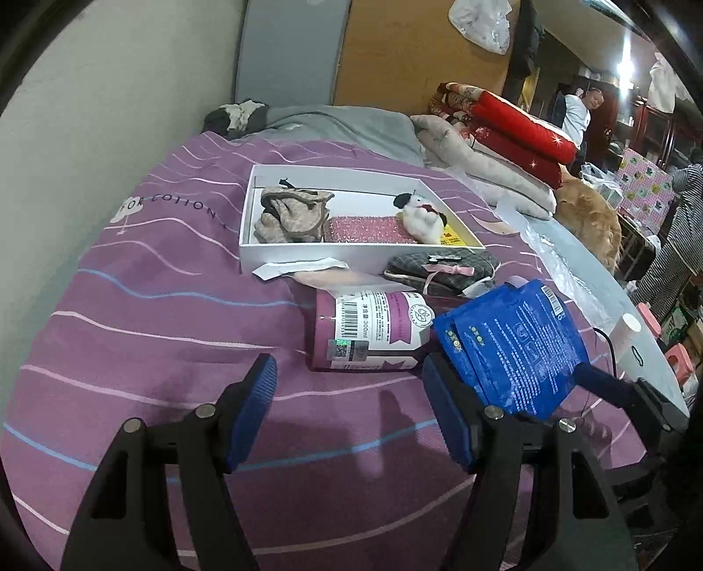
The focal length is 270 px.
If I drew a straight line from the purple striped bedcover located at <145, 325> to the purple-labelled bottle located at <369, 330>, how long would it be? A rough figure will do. 0.14 metres
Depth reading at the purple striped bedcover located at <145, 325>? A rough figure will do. 0.13 metres
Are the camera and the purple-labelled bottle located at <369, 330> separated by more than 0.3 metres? No
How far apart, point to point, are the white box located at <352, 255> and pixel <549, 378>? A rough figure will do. 0.19 metres
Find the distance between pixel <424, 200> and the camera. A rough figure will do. 0.30 metres
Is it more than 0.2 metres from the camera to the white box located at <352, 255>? Yes
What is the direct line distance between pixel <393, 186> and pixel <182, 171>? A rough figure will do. 0.33 metres
